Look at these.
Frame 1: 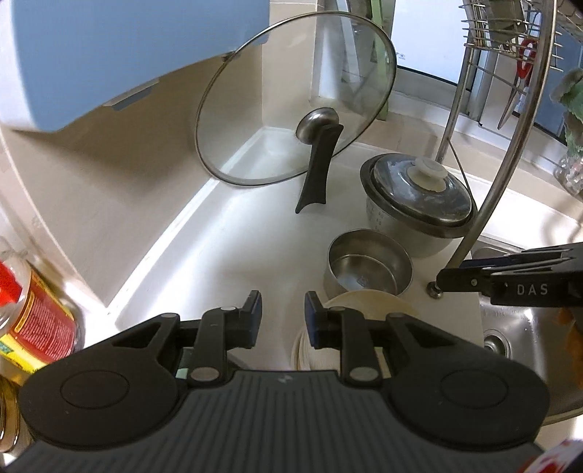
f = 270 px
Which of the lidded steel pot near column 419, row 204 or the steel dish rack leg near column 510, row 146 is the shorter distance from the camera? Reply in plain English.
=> The steel dish rack leg is closest.
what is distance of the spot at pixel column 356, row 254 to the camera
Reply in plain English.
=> Approximately 37.3 centimetres.
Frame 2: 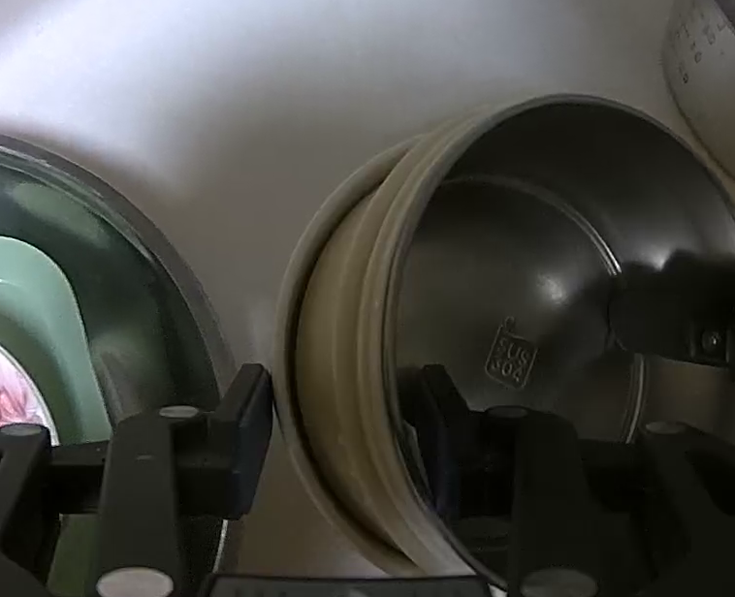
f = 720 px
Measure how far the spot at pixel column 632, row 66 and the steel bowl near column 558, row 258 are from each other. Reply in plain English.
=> About 22.5 centimetres apart.
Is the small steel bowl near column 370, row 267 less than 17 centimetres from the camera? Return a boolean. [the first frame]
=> False
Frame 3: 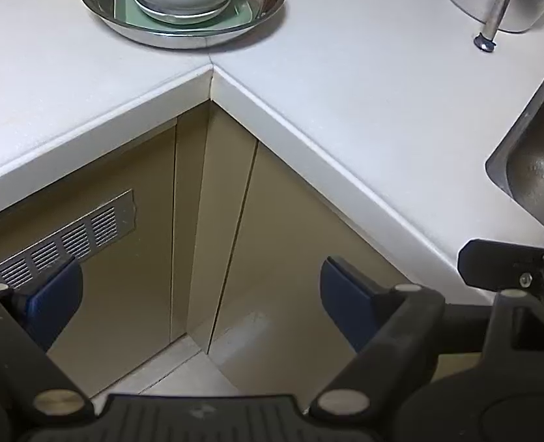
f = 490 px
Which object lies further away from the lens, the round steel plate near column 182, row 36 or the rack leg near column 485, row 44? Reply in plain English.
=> Probably the rack leg.
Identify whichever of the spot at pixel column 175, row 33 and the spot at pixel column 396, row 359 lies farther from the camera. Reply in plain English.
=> The spot at pixel column 175, row 33 is further away.
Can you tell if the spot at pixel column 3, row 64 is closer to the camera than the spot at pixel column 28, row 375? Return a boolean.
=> False
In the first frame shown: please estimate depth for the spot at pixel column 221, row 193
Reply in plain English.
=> I'd estimate 42.5 centimetres.
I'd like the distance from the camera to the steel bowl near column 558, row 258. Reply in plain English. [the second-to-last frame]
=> Roughly 19.3 centimetres.
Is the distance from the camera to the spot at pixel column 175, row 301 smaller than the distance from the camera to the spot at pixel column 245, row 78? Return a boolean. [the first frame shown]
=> True
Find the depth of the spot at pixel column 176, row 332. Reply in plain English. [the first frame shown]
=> 8.5 centimetres.
